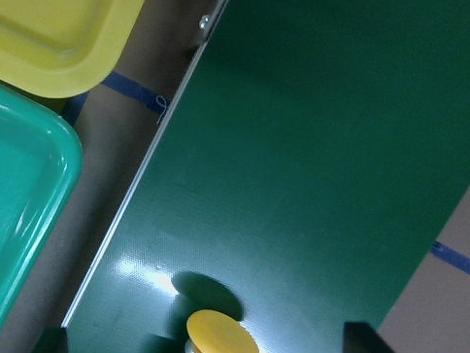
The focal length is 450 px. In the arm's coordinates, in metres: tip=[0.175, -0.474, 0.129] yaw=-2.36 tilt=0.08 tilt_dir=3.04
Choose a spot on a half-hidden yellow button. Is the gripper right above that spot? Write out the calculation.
Half-hidden yellow button: at (223, 342)
Where the gripper would land: (186, 266)
Gap right in the image ≈ 0.016 m
Gap up in the image ≈ -0.033 m
Image right, in the arm's axes = (cos(yaw), sin(yaw)) = (cos(-2.36), sin(-2.36)) = (-0.710, -0.704)
Image up, in the arm's axes = (-sin(yaw), cos(yaw)) = (0.704, -0.710)
Move = gap right × image right + gap up × image up = 0.016 × (-0.710, -0.704) + (-0.033) × (0.704, -0.710) = (-0.035, 0.012) m
New position = tip + move = (0.175, -0.474) + (-0.035, 0.012) = (0.140, -0.462) m
Distance to move = √((-0.035)² + 0.012²) = 0.037 m
Lined up (within 0.02 m)? 0.037 ≥ 0.02, so no
